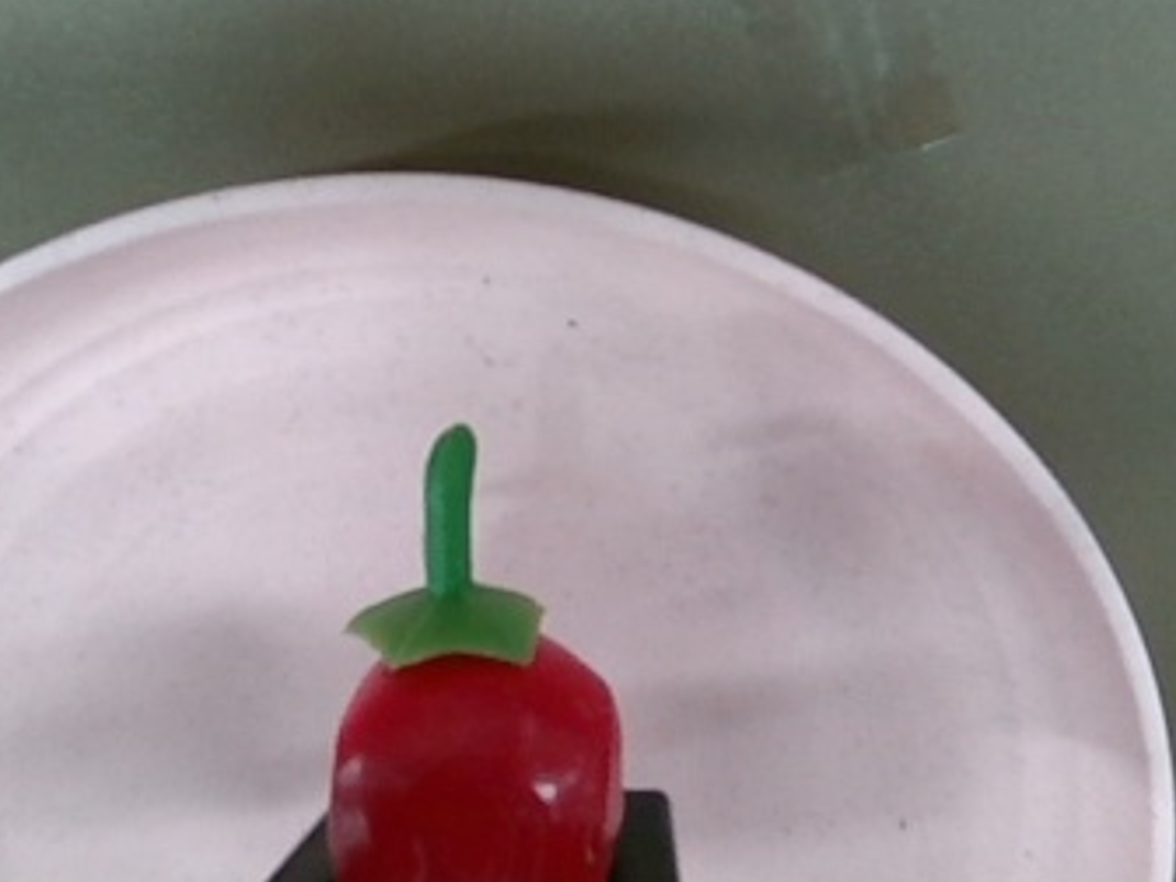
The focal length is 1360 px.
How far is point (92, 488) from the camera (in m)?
0.18
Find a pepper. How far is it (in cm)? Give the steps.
Location: (474, 813)
Endpoints: (330, 803), (624, 803)
Size in pixels = 624 - 330 = 294 px
Actual size ≈ 3.0 cm
Distance = focal length * actual size / size in pixels = 1360 * 3.0 / 294 = 13.9 cm
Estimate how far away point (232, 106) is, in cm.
17.1
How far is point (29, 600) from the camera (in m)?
0.18
